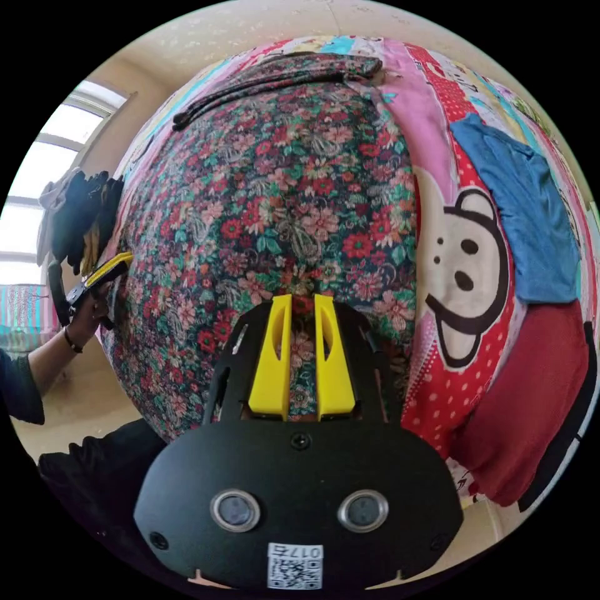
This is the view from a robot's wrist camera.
* **further back: point (381,281) or point (196,387):** point (196,387)
* **farther one between point (320,204) and point (254,330):** point (320,204)
* **3D dist point (381,281) to point (369,196):** 7.4 centimeters
* **point (369,196) camera range:** 12.4 centimeters
